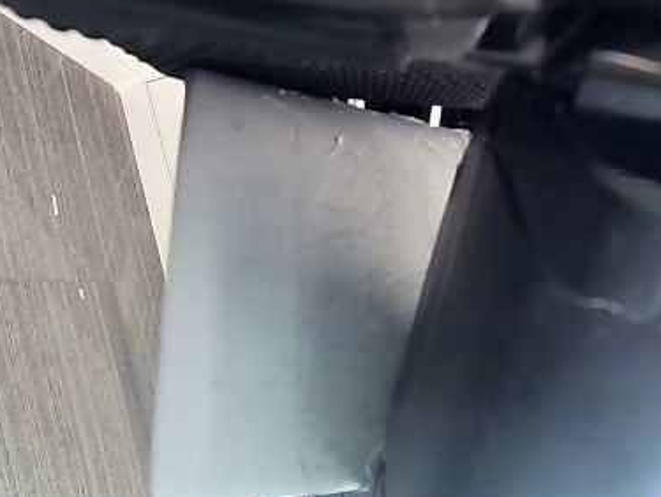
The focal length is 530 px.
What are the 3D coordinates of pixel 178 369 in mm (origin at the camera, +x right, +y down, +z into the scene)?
(-22, 18, 84)

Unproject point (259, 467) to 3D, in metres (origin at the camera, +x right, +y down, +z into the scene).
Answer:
(-0.010, 0.034, 0.085)

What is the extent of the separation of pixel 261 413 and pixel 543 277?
0.05 metres

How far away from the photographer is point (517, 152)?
0.163ft

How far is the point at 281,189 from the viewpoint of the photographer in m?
0.08

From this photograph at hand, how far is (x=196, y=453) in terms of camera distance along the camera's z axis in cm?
8.5

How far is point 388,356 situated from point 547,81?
0.05 meters

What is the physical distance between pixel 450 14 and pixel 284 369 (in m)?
0.06

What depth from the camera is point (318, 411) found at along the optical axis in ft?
0.27

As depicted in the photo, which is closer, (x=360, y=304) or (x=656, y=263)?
(x=656, y=263)

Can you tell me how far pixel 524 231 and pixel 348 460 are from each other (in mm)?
53

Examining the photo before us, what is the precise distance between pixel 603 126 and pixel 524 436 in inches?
1.25

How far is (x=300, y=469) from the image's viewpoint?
85 millimetres

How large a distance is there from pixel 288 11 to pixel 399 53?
0.038 feet

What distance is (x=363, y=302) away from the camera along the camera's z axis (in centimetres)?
8.2

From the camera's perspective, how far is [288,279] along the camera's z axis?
3.25 inches

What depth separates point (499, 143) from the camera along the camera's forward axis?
5.2cm

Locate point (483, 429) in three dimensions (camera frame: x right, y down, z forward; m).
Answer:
(0.016, 0.019, 0.054)

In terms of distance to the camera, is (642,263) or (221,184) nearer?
(642,263)

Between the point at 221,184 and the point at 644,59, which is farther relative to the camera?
the point at 221,184

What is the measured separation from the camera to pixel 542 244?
0.05m
